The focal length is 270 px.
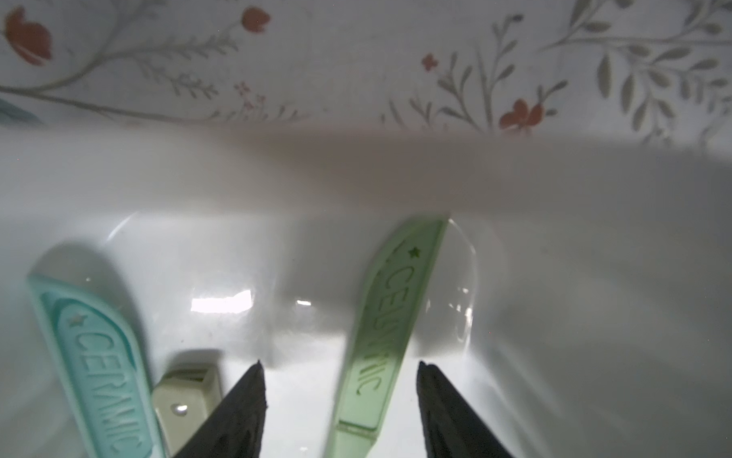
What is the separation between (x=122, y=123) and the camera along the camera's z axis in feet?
0.228

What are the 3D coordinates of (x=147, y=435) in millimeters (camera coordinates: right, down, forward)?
(-78, 69, 92)

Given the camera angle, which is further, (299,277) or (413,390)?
(413,390)

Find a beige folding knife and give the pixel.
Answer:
[190, 390]

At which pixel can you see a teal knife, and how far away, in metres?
(93, 364), 0.079 metres

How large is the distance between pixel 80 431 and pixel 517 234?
158 millimetres

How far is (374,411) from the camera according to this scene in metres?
0.105

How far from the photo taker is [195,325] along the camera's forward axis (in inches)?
3.48

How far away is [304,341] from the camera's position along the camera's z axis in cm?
9.5

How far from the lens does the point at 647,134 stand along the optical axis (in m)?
0.089

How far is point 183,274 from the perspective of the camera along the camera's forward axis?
3.24 inches

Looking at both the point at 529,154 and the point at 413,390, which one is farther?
the point at 413,390

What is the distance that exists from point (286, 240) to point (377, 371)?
5.6 cm

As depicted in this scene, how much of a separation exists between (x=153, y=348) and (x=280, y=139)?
0.079 meters

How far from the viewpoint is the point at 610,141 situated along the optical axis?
8.9cm

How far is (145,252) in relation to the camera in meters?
0.078

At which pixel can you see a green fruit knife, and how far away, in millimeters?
[386,323], 94 millimeters

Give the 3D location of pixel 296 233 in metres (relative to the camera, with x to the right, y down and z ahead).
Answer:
(-0.022, 0.001, 0.083)

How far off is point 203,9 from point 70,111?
0.150 ft

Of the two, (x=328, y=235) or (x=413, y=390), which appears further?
(x=413, y=390)
